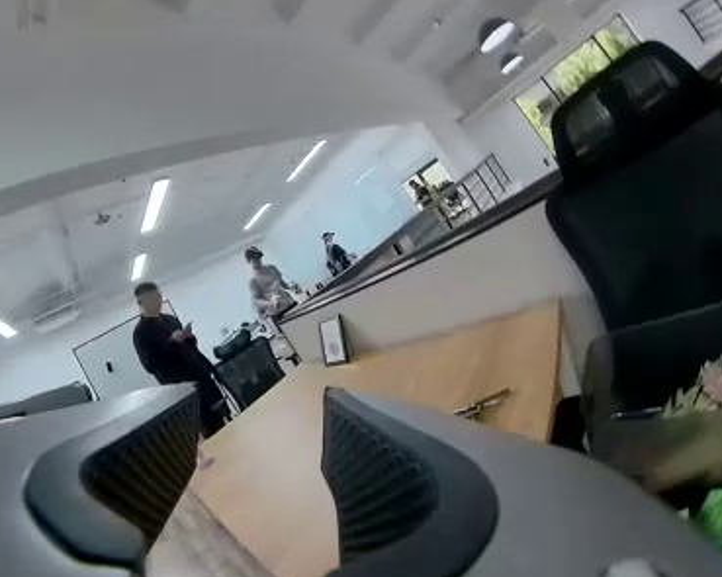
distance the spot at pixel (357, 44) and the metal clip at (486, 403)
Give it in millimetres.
4924 millimetres.

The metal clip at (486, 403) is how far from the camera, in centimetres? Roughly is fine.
60 centimetres.

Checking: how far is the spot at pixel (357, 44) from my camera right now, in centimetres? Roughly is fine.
366 centimetres.

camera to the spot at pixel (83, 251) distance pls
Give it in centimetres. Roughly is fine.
337 centimetres.

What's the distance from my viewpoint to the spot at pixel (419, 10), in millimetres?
3624 millimetres.

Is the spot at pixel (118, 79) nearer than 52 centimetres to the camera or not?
No.

